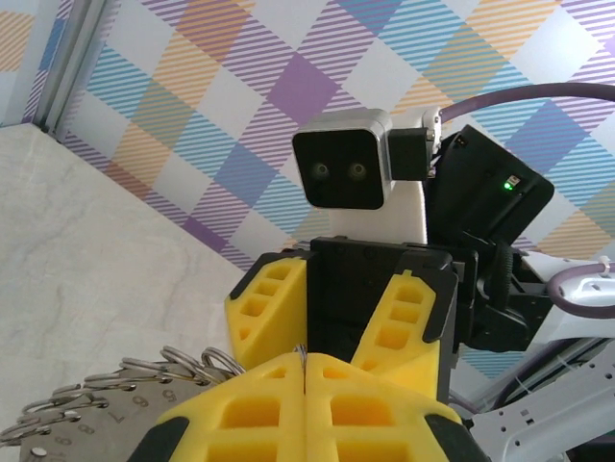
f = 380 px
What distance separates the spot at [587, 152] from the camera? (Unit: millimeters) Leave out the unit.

594

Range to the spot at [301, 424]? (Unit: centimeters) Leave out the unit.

6.1

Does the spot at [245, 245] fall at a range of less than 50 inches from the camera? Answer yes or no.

Yes

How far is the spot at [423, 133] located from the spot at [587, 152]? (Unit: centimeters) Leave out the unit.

60.1

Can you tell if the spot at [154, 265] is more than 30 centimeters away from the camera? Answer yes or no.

Yes

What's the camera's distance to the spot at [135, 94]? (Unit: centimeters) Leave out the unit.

64.5

